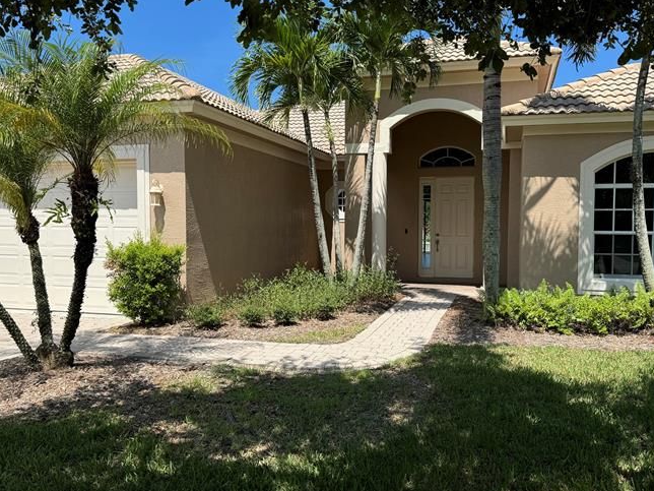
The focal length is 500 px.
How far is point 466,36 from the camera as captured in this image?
3.60m

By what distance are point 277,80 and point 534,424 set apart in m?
8.13

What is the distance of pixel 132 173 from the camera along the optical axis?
9660 millimetres

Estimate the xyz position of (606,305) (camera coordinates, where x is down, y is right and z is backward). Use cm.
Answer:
(96, 448, -779)

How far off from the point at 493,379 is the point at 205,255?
615 centimetres

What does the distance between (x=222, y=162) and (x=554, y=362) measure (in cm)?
717

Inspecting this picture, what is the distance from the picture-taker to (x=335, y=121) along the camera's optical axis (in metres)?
17.3

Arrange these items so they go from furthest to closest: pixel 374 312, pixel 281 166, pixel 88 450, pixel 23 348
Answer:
pixel 281 166, pixel 374 312, pixel 23 348, pixel 88 450

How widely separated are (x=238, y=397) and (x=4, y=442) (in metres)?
1.94

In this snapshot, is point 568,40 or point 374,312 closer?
point 568,40

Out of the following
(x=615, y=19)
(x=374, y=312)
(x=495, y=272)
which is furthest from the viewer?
(x=374, y=312)

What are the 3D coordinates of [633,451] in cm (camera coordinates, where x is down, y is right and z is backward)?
(156, 231, -365)

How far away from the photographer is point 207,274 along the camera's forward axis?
9844 mm

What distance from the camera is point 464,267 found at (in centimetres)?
1504

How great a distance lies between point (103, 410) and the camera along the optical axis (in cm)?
489

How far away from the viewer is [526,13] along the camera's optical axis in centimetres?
310

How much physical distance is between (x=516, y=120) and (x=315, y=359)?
6.37 meters

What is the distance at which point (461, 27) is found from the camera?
3723 mm

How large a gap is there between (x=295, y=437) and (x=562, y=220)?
7.92 meters

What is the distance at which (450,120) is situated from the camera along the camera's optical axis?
1494 cm

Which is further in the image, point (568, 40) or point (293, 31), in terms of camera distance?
point (293, 31)

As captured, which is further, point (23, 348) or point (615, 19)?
point (23, 348)

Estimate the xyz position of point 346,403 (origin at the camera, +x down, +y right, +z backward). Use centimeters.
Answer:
(155, 20, -492)
